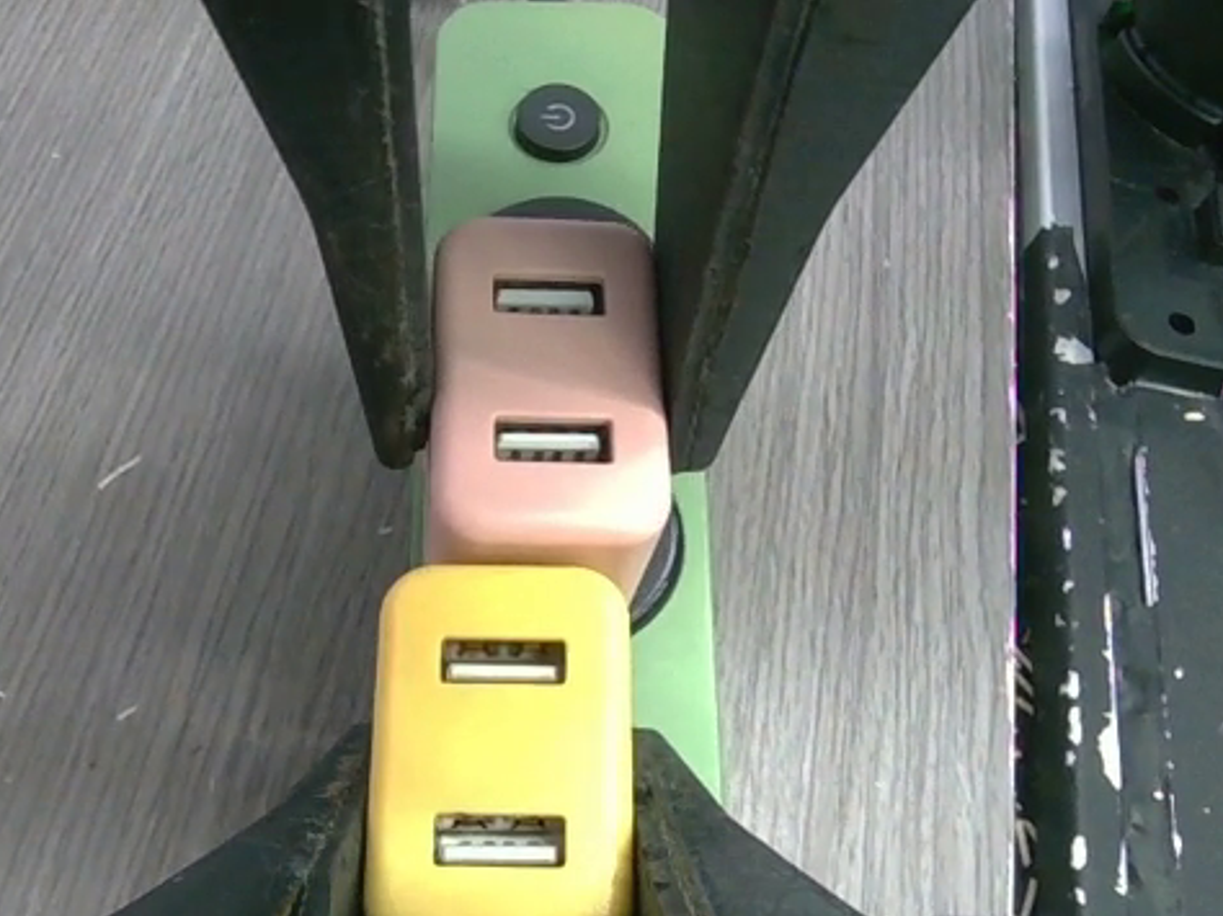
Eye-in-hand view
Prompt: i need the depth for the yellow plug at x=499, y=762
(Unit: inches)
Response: 4.2

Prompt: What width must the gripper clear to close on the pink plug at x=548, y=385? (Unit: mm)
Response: 24

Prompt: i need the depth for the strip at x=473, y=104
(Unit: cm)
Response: 19.8

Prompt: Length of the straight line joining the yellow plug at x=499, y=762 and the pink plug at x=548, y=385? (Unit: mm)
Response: 41

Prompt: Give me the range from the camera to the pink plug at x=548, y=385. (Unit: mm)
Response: 120

